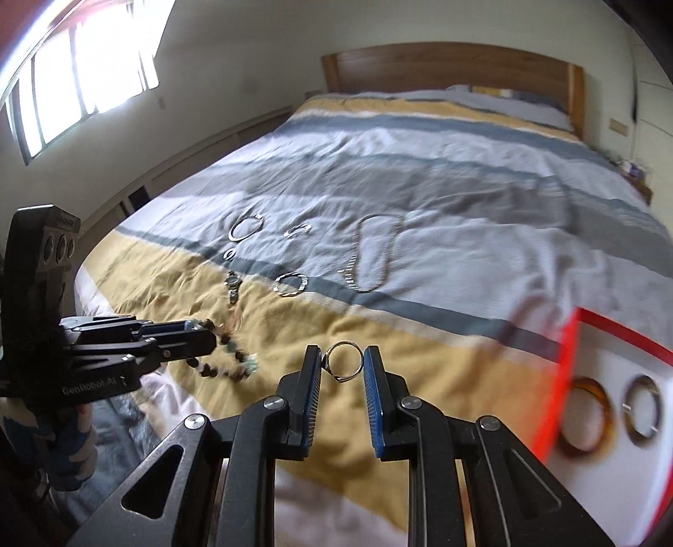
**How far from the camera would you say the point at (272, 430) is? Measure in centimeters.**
Approximately 7 cm

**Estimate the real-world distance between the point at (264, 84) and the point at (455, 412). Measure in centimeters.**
Approximately 231 cm

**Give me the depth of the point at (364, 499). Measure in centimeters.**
Approximately 14 cm

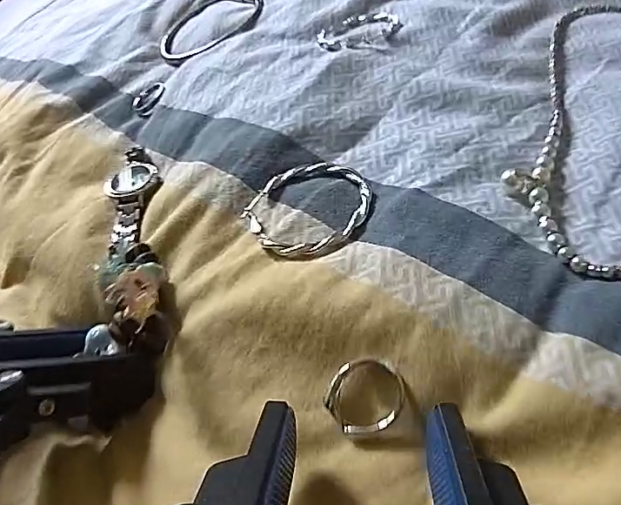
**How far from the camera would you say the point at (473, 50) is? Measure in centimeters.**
Approximately 21 cm

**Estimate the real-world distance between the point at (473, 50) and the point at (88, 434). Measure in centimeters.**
Approximately 20 cm

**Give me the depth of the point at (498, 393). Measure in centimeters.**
Approximately 11 cm

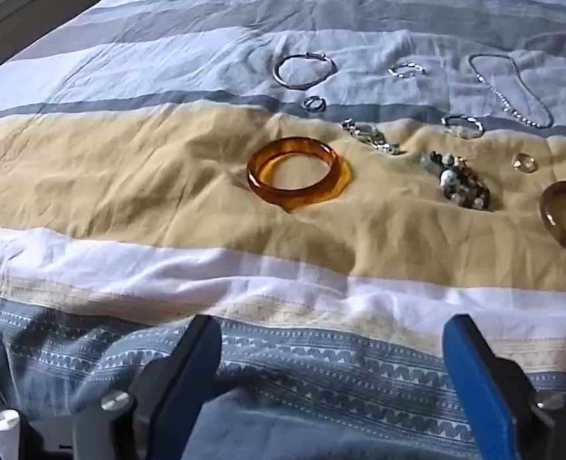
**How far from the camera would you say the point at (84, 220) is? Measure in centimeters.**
Approximately 32 cm

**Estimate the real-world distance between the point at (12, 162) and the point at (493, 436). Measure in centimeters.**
Approximately 51 cm

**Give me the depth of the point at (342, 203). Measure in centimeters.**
Approximately 28 cm

